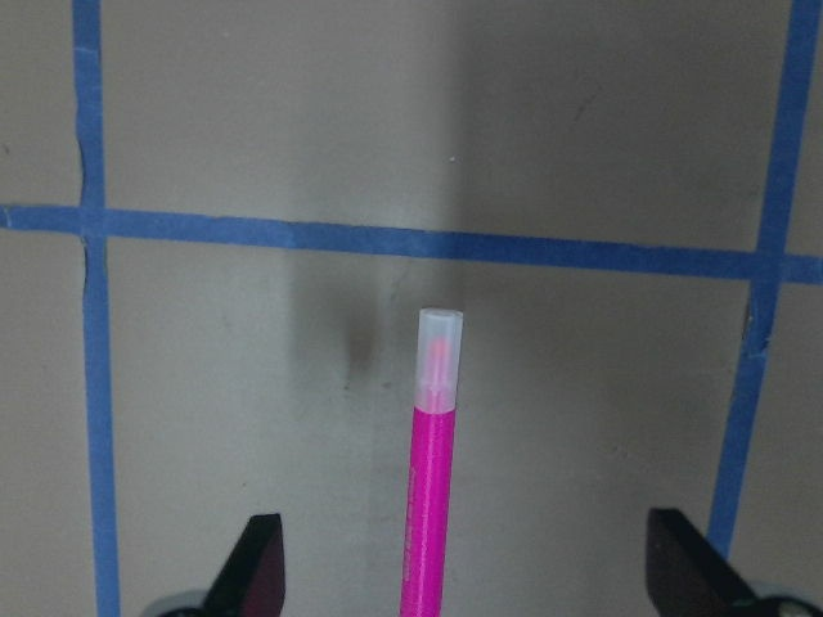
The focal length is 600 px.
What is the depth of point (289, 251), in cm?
21.4
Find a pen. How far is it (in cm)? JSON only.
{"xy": [431, 489], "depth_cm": 21.9}
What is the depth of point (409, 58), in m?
0.200
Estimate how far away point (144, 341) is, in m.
0.223
